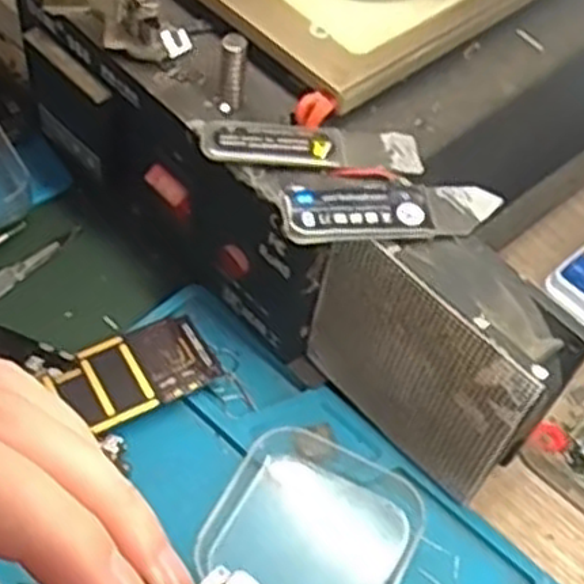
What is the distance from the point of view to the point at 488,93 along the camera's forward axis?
0.323 metres

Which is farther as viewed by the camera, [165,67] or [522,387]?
[165,67]

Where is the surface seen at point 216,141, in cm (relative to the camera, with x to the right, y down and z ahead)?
(-2.4, -4.7, 29.1)

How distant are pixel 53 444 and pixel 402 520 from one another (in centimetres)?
16.5

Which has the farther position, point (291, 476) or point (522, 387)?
point (291, 476)

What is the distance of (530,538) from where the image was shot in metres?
0.321

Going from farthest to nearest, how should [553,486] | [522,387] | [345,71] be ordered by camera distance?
[553,486] > [345,71] > [522,387]

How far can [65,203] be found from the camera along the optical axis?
388 millimetres

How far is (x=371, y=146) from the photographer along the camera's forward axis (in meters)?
0.302

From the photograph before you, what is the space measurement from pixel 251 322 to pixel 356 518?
8.4cm

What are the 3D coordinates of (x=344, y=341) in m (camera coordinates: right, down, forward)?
(0.018, 0.017, 0.321)

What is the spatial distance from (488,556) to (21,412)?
7.40 inches

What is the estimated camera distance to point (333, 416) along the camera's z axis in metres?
0.336

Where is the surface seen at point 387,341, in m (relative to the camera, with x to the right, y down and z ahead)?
(0.031, 0.016, 0.297)

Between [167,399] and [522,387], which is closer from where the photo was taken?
[522,387]

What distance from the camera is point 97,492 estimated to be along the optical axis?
17.5 centimetres

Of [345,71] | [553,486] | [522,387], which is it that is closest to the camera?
[522,387]

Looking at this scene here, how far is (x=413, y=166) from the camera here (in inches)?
11.70

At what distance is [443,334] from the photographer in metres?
0.273

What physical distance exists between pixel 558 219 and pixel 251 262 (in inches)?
6.55

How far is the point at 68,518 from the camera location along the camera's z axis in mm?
163

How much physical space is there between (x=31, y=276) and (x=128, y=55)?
105 millimetres

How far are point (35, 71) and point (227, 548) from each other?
19.9 cm
